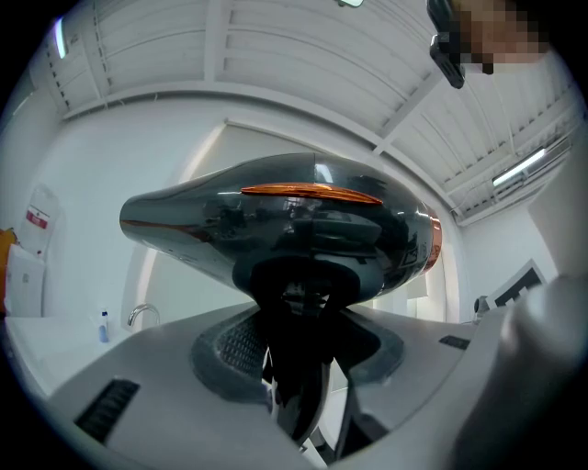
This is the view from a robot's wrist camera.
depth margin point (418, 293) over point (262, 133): 0.23 meters.
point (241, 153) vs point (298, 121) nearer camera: Point (241, 153).
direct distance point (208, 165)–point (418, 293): 2.52 meters.
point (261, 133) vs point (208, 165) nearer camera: Point (208, 165).
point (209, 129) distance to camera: 0.80 meters.
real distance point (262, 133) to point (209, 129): 0.47 meters.
